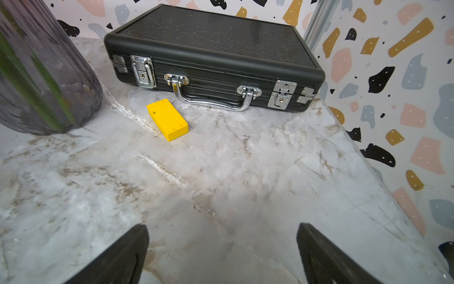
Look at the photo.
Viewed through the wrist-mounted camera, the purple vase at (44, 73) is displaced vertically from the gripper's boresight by 2.9 inches up.
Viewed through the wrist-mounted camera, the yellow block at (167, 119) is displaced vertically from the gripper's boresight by 0.8 inches up.
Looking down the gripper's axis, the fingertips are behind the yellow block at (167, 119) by 5.1 inches.
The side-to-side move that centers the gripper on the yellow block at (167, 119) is 2.9 inches left.
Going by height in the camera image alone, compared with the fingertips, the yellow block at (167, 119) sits higher.
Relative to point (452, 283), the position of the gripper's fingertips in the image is higher.
